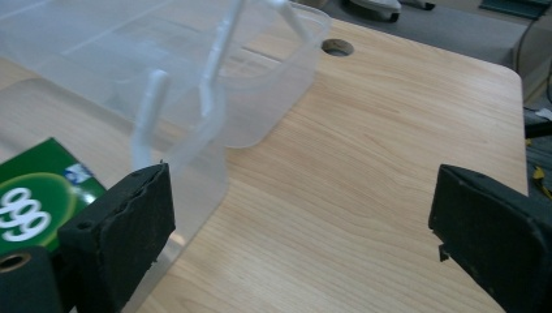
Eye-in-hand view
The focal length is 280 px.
Prompt: The box wall at [195, 176] nearer to the lens than the green packet at [38, 196]?
Response: nope

Prompt: Give me the range from the camera to pixel [457, 97].
Response: About 36.4cm.

Prompt: Can you see whether pixel [211, 253] or pixel [280, 121] is farther from the camera?
Response: The farther one is pixel [280, 121].

Prompt: Pick the farther one: pixel [402, 274] or pixel [361, 208].
Response: I'd go with pixel [361, 208].

Prompt: In this photo, does pixel [340, 112] lie less than 19cm from the point the shot was taken from?
Response: nope

Prompt: Can you estimate how far the box wall at [195, 176] is from the green packet at [38, 196]?
Response: Estimated: 10.7cm.

Prompt: Range to pixel [241, 144]?
Response: 27.1cm or so.

